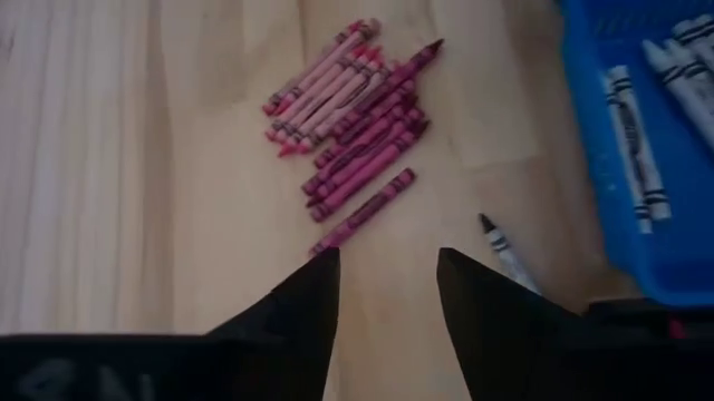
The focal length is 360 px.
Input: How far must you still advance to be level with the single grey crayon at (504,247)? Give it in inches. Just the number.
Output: 2.9
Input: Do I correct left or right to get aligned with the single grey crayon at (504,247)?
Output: right
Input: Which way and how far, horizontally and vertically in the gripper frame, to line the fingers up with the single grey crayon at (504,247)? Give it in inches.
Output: right: 2.6 / down: 1.2
